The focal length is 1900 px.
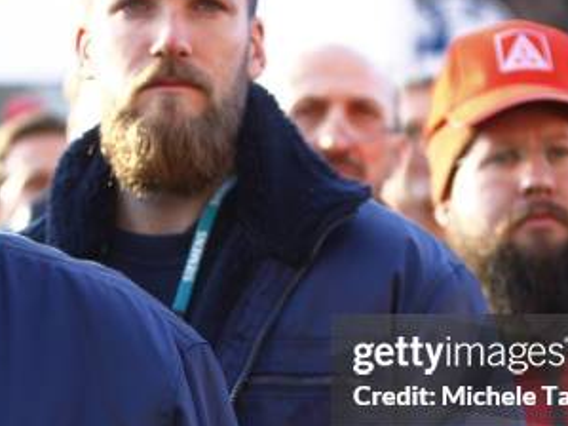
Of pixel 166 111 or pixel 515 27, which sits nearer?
pixel 166 111

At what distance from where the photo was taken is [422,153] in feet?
20.4

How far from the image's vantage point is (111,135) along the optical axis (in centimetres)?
384

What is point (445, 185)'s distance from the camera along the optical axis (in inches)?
181

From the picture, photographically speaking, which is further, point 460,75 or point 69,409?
point 460,75

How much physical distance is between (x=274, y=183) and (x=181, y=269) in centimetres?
25

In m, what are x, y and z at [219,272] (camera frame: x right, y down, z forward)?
(-0.12, 0.11, 3.53)

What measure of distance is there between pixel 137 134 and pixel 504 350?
33.0 inches

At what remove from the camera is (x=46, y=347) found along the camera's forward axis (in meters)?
2.80

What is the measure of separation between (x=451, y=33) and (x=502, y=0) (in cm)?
1423

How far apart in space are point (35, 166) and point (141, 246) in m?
3.18

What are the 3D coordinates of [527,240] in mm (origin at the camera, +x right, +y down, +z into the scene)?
(553, 63, 4343)

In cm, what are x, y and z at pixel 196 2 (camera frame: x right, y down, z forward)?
(-18, -42, 382)

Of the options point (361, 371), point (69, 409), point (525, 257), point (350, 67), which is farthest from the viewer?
point (350, 67)

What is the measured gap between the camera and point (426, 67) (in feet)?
23.6

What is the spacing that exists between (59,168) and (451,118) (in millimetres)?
1081

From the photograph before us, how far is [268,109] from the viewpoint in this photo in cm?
381

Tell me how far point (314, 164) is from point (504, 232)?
837 mm

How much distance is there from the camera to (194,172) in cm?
371

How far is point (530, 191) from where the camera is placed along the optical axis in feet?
14.3

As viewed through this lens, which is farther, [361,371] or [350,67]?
[350,67]

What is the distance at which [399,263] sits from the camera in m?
3.50

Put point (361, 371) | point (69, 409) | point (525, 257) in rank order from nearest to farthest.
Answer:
point (69, 409) < point (361, 371) < point (525, 257)
